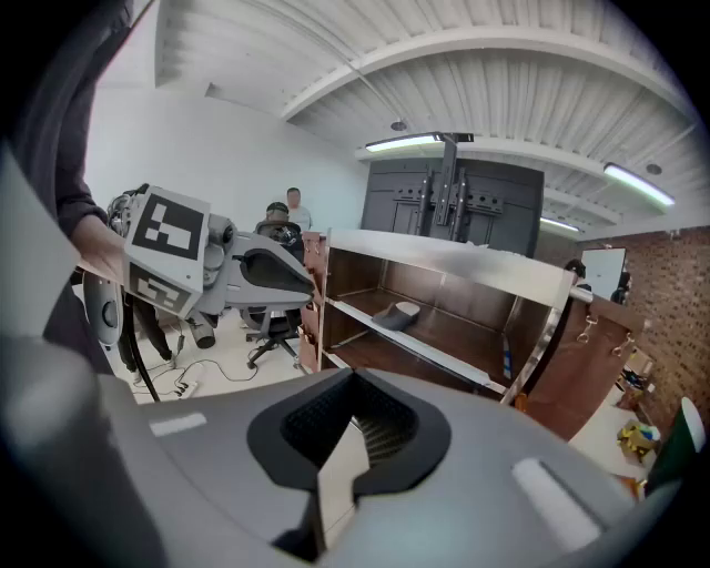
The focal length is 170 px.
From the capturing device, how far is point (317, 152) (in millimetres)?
2346

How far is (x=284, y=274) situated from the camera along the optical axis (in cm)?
21.2

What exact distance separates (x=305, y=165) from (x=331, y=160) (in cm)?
55.2

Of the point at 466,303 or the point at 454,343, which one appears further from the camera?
the point at 466,303

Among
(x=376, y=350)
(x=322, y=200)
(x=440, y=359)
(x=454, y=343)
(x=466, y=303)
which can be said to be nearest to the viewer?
(x=440, y=359)

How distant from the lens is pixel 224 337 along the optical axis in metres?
1.416

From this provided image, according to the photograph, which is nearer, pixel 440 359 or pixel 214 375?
pixel 440 359

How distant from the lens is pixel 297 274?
0.680ft

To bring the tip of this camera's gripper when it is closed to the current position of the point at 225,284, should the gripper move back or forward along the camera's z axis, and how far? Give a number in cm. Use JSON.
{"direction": "forward", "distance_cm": 3.4}

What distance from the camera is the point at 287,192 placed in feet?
6.971

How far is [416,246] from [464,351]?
14.30 inches

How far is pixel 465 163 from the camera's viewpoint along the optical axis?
0.777 meters

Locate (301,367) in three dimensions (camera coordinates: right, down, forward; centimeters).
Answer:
(-37.9, 57.5, 106.9)

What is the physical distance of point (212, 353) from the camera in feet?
3.875

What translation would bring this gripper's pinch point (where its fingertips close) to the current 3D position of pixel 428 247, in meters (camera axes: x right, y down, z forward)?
(0.182, -0.142, 0.275)

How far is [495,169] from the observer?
69.1cm

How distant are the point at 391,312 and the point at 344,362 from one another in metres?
0.374

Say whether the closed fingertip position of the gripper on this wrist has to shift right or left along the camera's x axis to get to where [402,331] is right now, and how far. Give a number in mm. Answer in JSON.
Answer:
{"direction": "right", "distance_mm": 163}

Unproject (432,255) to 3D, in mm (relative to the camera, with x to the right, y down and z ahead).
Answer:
(182, -70, 379)

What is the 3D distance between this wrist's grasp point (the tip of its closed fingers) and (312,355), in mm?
926

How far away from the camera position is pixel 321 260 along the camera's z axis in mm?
741

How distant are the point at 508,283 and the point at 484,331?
45.2 centimetres

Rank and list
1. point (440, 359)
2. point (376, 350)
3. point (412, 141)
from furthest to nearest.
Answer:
point (412, 141) > point (376, 350) > point (440, 359)

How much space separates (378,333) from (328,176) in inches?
108.89

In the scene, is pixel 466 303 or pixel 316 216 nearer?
pixel 466 303

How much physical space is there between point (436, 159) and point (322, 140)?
8.076 ft

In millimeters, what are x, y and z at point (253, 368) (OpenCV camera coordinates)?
(-825, 678, 1154)
